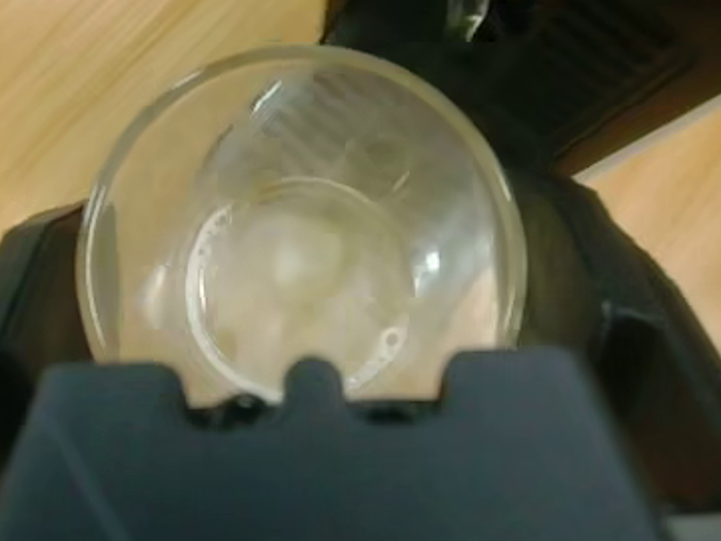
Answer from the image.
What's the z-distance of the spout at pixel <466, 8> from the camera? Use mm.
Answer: It's roughly 128 mm from the lens.
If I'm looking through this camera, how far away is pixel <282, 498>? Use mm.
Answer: Approximately 48 mm.
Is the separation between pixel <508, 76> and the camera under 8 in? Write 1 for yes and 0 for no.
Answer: 1
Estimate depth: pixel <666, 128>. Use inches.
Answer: It's 5.1 in away.
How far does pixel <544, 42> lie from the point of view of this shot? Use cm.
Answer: Roughly 12.4 cm.
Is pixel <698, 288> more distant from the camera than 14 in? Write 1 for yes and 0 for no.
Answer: 0
